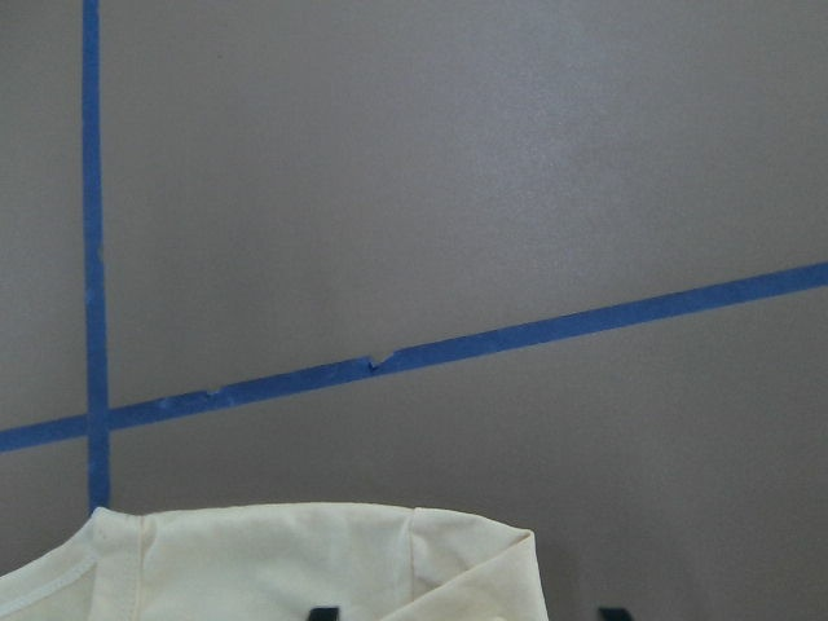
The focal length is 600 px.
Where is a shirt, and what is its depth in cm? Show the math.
Pixel: (254, 562)
Edges: (31, 561), (536, 561)
Apparent span = 536 − 31 = 505 px
Actual span ≈ 20.9 cm
Distance = focal length × actual span ÷ apparent span = 600 × 20.9 ÷ 505 = 24.8 cm
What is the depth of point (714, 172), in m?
0.27
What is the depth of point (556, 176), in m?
0.28
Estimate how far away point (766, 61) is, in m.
0.29
